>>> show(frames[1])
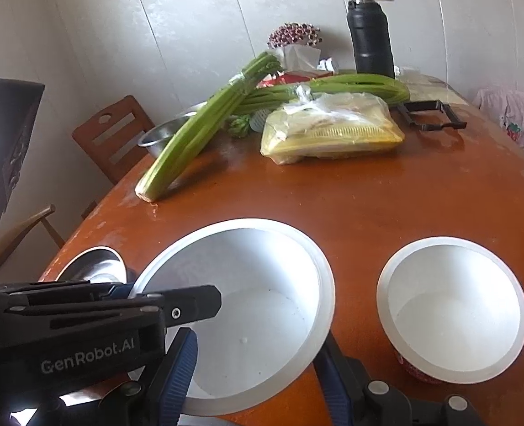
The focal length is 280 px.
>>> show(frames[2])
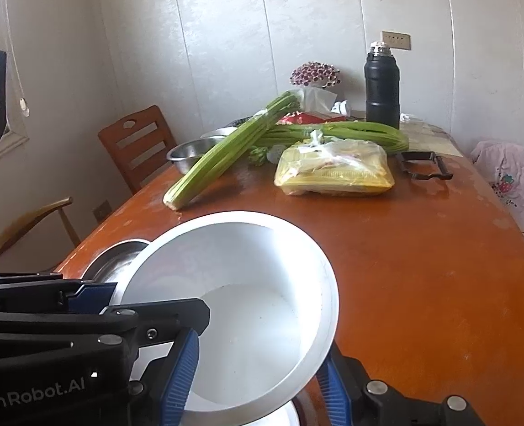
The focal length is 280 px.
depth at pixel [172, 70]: 1213 mm.
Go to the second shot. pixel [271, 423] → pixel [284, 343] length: 96 mm.
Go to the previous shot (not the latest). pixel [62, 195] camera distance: 1044 mm.
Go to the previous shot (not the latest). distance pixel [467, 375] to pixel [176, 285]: 169 mm.
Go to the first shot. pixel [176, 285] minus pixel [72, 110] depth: -948 mm.
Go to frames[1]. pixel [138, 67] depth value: 1103 mm.
